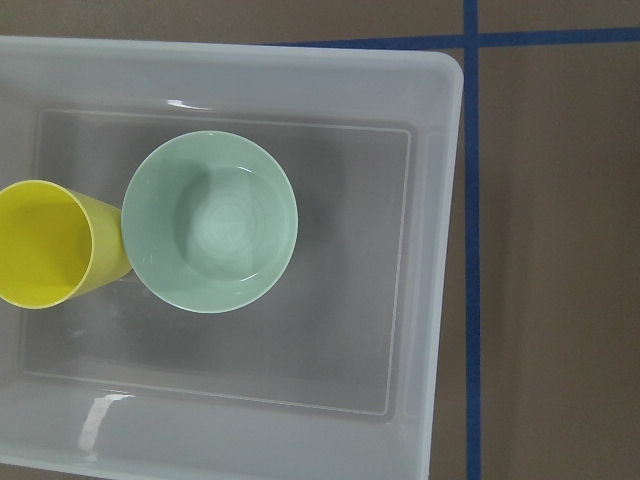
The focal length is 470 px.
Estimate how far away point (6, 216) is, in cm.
29.4
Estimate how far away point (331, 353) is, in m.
0.34
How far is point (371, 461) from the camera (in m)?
0.29
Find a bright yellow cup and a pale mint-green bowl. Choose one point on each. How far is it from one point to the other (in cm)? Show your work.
Bright yellow cup: pixel (61, 237), depth ~ 32.9 cm
Pale mint-green bowl: pixel (210, 212), depth ~ 34.9 cm
Offset across the image ~ 10.3 cm
Depth offset = 34.9 - 32.9 = 2.0 cm
Straight-line distance = sqrt(offset across the image**2 + depth offset**2) = sqrt(10.3**2 + 2.0**2) = 10.5 cm
